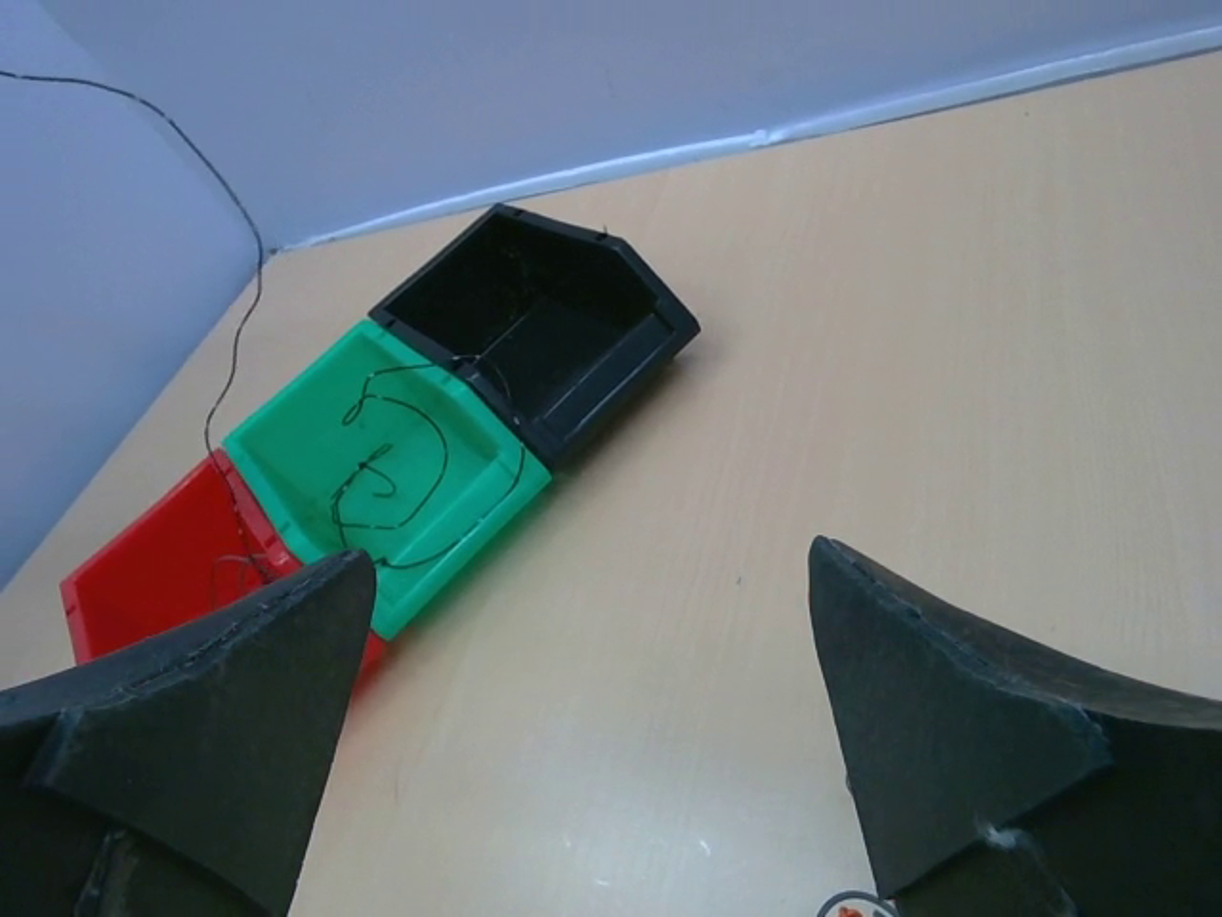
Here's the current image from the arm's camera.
To grasp the green plastic bin @ x=379, y=457, the gripper must open about 11.8 cm.
A grasp on the black plastic bin @ x=541, y=310 requires a jaw opening of about 11.6 cm.
Relative to the camera, the black plastic bin @ x=541, y=310 sits at a depth of 53.9 cm.
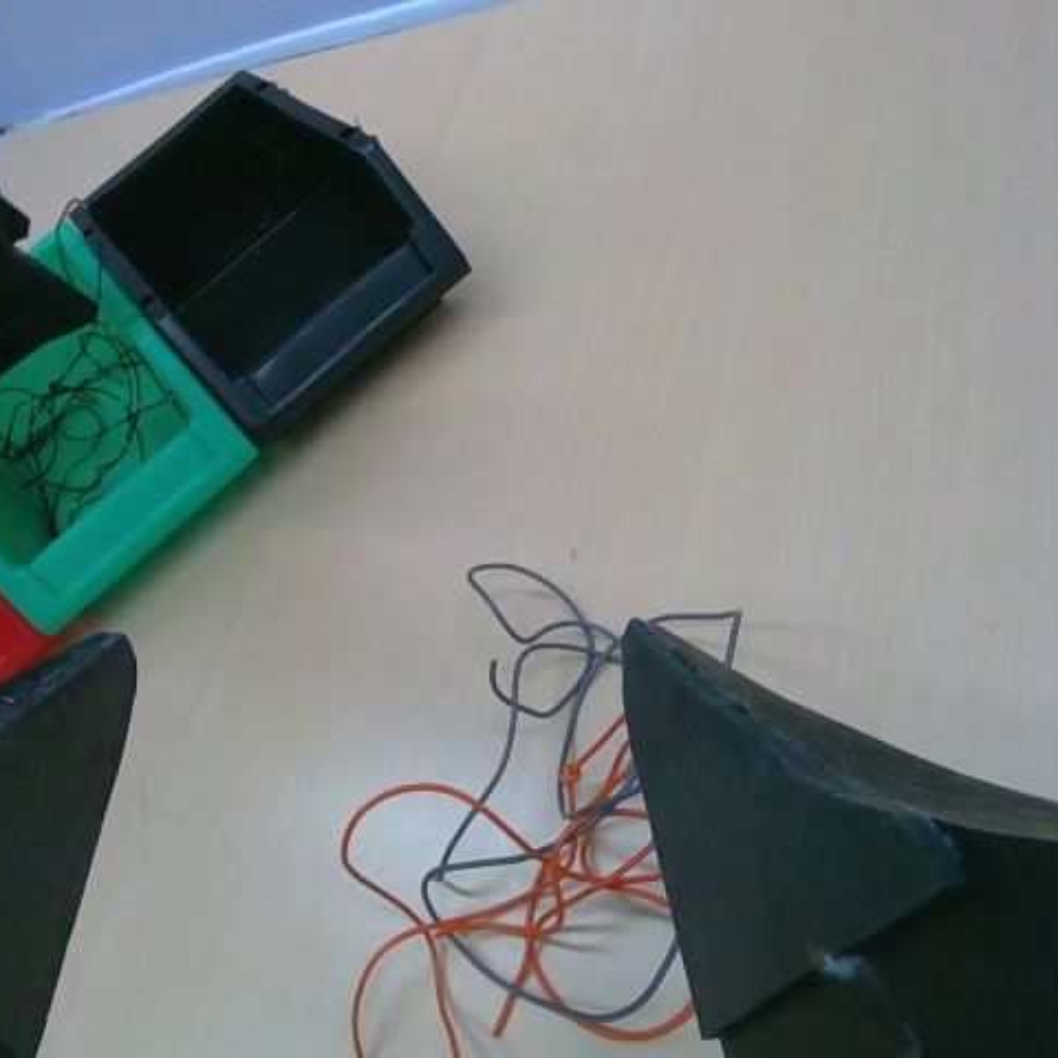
Relative to the camera, the green plastic bin @ x=192, y=450 sits at a depth of 36.6 cm.
